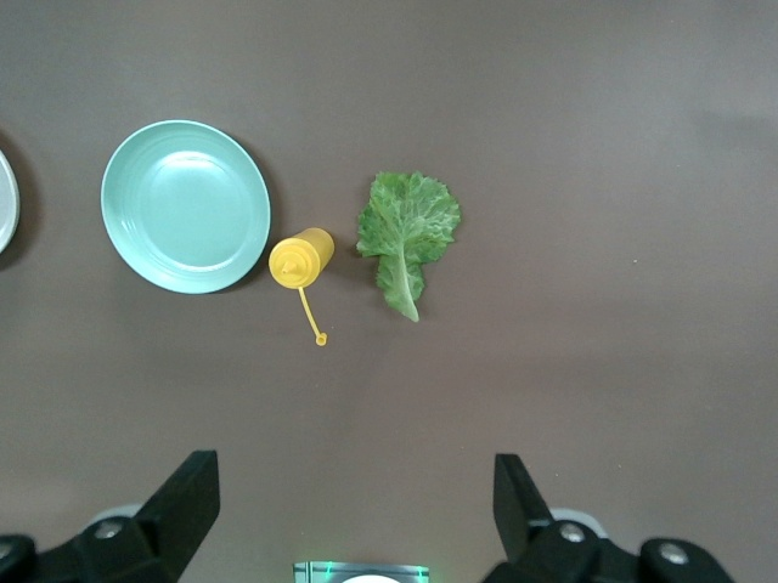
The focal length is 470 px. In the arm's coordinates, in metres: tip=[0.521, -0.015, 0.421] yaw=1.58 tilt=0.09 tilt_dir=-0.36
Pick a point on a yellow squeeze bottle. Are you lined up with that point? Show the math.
Yellow squeeze bottle: pixel (300, 255)
Where the gripper would land: (390, 275)
Offset right in the picture ≈ -0.077 m
Offset up in the picture ≈ 0.041 m
Picture right, in the arm's axes = (cos(yaw), sin(yaw)) = (cos(1.58), sin(1.58)) = (-0.009, 1.000)
Picture up, in the arm's axes = (-sin(yaw), cos(yaw)) = (-1.000, -0.009)
Move = offset right · picture right + offset up · picture up = -0.077 · (-0.009, 1.000) + 0.041 · (-1.000, -0.009) = (-0.040, -0.077) m
Target = tip + move = (0.521, -0.015) + (-0.040, -0.077) = (0.481, -0.092) m
Distance to move = √((-0.040)² + (-0.077)²) = 0.087 m
Lined up (within 0.02 m)? 0.087 ≥ 0.02, so no
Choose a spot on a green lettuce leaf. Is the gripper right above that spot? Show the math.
Green lettuce leaf: pixel (409, 219)
Where the gripper would land: (390, 275)
Offset right in the picture ≈ 0.023 m
Offset up in the picture ≈ 0.066 m
Picture right, in the arm's axes = (cos(yaw), sin(yaw)) = (cos(1.58), sin(1.58)) = (-0.009, 1.000)
Picture up, in the arm's axes = (-sin(yaw), cos(yaw)) = (-1.000, -0.009)
Move = offset right · picture right + offset up · picture up = 0.023 · (-0.009, 1.000) + 0.066 · (-1.000, -0.009) = (-0.066, 0.022) m
Target = tip + move = (0.521, -0.015) + (-0.066, 0.022) = (0.455, 0.007) m
Distance to move = √((-0.066)² + 0.022²) = 0.070 m
Lined up (within 0.02 m)? 0.070 ≥ 0.02, so no
